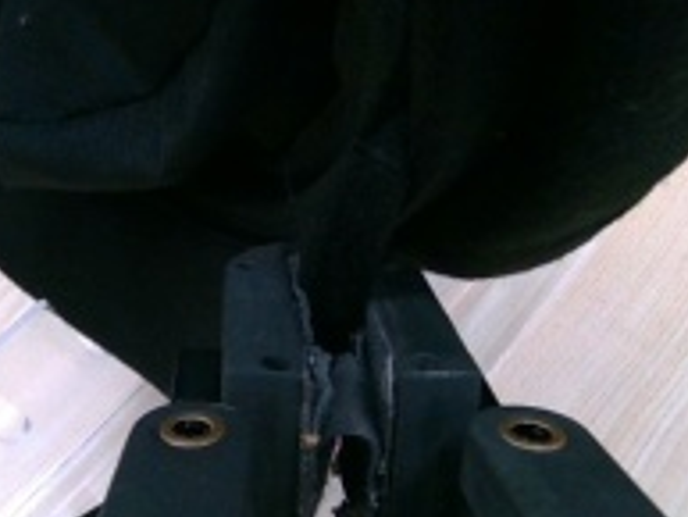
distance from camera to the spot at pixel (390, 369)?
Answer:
3.3 inches.
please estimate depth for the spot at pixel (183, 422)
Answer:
2.9 inches.
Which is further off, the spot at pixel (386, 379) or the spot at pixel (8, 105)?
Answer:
The spot at pixel (8, 105).
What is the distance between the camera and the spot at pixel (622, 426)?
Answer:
10.2 inches.
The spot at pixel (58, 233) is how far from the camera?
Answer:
7.9 inches.
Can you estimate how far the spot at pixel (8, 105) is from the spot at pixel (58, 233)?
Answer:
2.4 inches.
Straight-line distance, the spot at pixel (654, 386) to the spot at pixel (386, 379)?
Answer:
8.3 inches.
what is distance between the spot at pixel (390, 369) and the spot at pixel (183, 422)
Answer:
0.9 inches.
